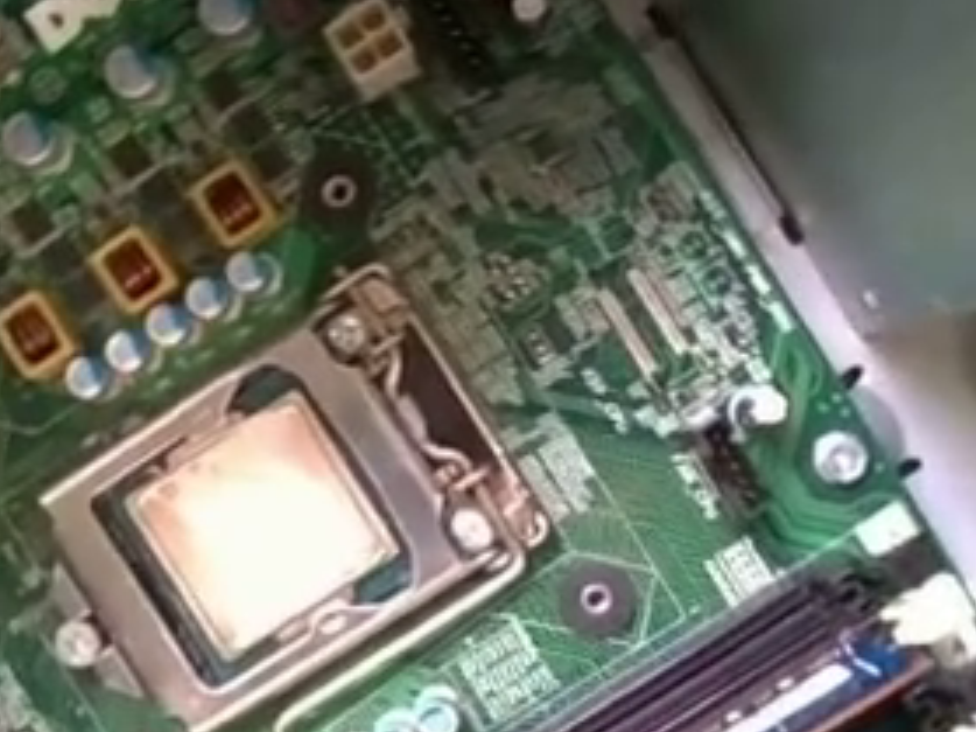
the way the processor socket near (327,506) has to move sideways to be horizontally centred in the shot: right.
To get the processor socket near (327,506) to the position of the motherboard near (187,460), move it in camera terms 2.2 centimeters to the left, 0.7 centimeters up and 0.1 centimeters forward.
